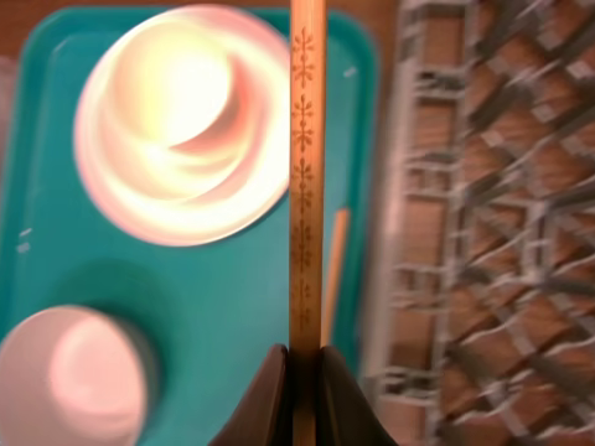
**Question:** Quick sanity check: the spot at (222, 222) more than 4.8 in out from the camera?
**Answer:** yes

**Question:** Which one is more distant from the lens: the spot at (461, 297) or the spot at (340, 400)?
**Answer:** the spot at (461, 297)

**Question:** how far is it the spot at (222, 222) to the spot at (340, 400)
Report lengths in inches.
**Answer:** ~9.5 in

